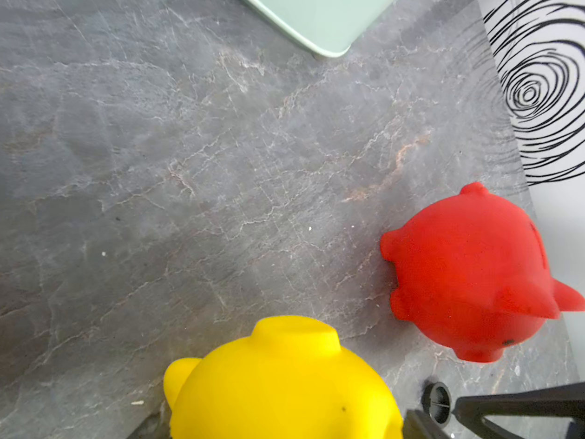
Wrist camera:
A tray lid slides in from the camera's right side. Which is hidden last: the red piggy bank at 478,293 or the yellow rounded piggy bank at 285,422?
the yellow rounded piggy bank
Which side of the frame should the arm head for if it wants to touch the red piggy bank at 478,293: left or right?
right
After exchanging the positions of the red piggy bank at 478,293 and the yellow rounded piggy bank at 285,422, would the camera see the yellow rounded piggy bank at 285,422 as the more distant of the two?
yes
